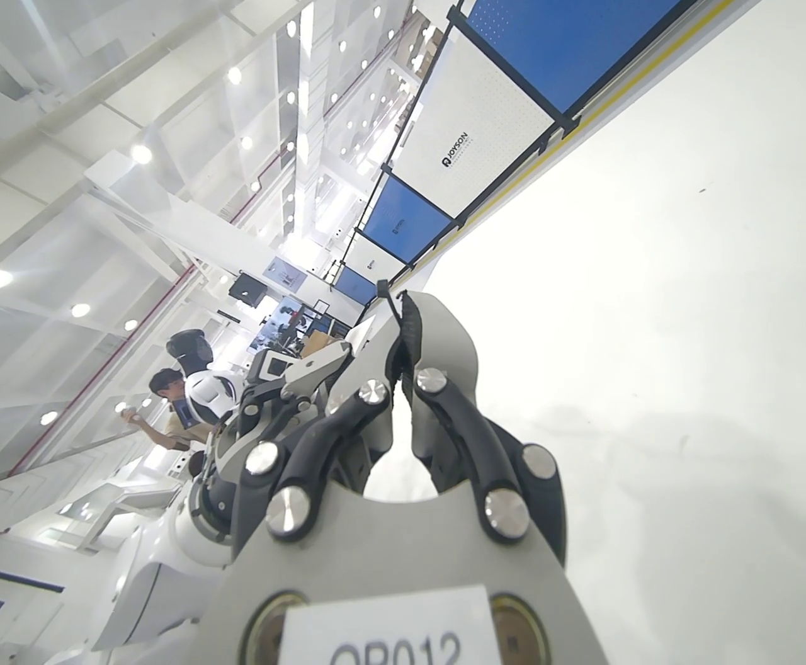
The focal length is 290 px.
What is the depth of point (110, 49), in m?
3.45
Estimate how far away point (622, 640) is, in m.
0.12
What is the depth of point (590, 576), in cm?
13.9
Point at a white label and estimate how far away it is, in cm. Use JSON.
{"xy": [446, 626], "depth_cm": 4.5}
